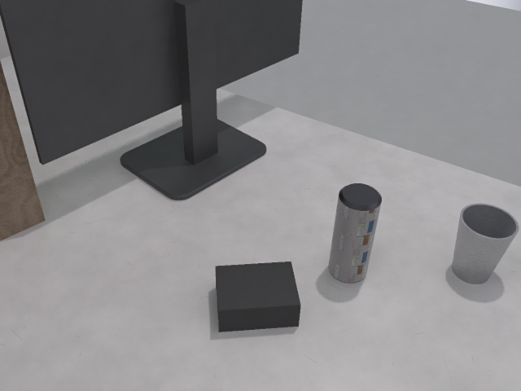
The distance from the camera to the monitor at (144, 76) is 0.797 m.
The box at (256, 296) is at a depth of 0.658 m.
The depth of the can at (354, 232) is 0.675 m.
